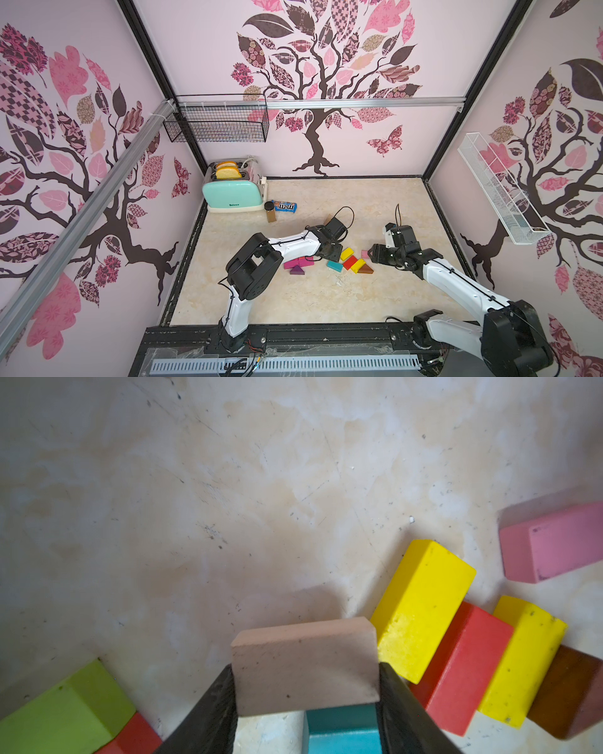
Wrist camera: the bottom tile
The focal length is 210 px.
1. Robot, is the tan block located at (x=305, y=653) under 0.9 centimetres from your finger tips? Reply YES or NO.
NO
